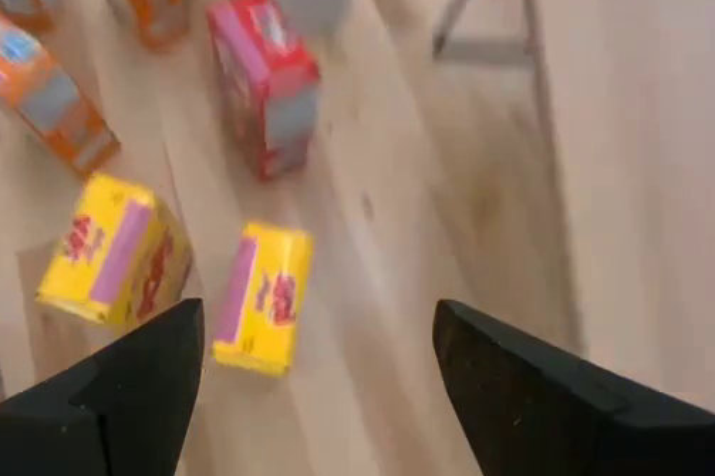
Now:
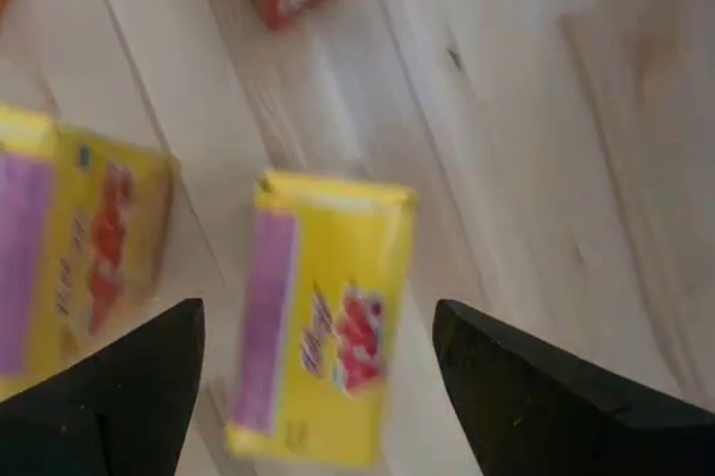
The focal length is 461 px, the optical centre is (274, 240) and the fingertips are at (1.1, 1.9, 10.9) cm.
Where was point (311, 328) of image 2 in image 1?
[260, 291]
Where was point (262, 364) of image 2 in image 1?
[233, 309]
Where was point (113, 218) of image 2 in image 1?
[161, 257]
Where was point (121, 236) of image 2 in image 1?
[161, 272]
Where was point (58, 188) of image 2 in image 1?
[150, 222]
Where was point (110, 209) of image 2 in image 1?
[161, 251]
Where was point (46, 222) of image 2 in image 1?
[141, 237]
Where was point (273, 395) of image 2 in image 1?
[237, 324]
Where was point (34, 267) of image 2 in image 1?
[131, 256]
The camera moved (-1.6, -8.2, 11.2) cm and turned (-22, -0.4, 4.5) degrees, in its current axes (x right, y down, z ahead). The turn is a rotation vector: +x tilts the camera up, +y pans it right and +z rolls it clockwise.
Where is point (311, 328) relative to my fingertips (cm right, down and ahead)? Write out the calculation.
In image 1: (260, 291)
Lens distortion: small
With the camera's turn undone = (260, 291) rotated by (22, 0.4, -4.5) degrees = (260, 112)
Parallax in y = 112 - 328 = -216 px
Pixels from centre = 112 - 240 = -128 px
Depth = (focal length * move down - pixels from centre * move ahead) / parallax = (461 * (-8.2) - (-128) * 11.2) / (-216) = (-3780.2 - (-1433.6)) / (-216) = -2346.6 / (-216) = 10.9 cm
Right of the camera = (x - centre x) * depth / focal length = (311 - 274) * 10.9 / 461 = 0.9 cm
Down from the camera = (y - centre y) * depth / focal length = (328 - 240) * 10.9 / 461 = 2.1 cm
Offset = (right, down, depth) - fingertips = (0.9, 2.1, 10.9) - (1.1, 1.9, 10.9) = (-0.2, 0.2, 0.0) cm
Between the fingers? yes
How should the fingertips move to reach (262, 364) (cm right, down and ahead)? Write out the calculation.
In image 1: (233, 309)
Lens distortion: small
With the camera's turn undone = (233, 309) rotated by (22, 0.4, -4.5) degrees = (234, 133)
Parallax in y = 133 - 364 = -231 px
Pixels from centre = 133 - 240 = -107 px
Depth = (focal length * move down - pixels from centre * move ahead) / parallax = (461 * (-8.2) - (-107) * 11.2) / (-231) = (-3780.2 - (-1198.4)) / (-231) = -2581.8 / (-231) = 11.2 cm
Right of the camera = (x - centre x) * depth / focal length = (262 - 274) * 11.2 / 461 = -0.3 cm
Down from the camera = (y - centre y) * depth / focal length = (364 - 240) * 11.2 / 461 = 3.0 cm
Offset = (right, down, depth) - fingertips = (-0.3, 3.0, 11.2) - (1.1, 1.9, 10.9) = (-1.4, 1.1, 0.3) cm
Between the fingers? maybe
